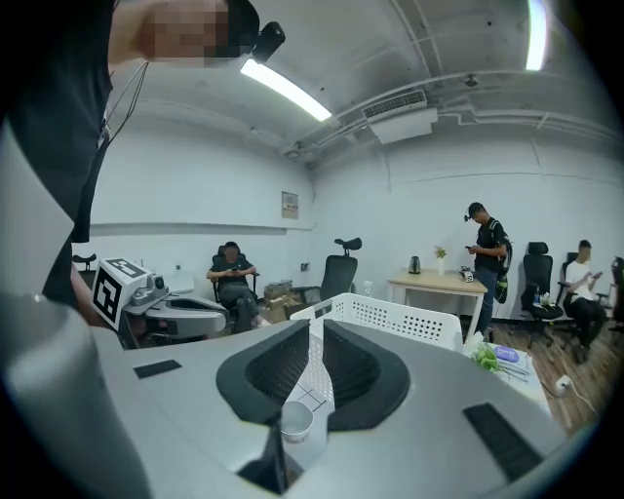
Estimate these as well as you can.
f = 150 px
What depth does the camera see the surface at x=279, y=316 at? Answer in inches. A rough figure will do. 86 in
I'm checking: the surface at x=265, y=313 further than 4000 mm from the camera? no
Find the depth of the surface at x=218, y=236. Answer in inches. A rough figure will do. 85 in
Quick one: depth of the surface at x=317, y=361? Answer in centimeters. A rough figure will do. 28 cm
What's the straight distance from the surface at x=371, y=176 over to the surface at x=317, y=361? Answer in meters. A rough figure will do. 2.87 m
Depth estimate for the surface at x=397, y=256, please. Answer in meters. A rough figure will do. 2.23 m
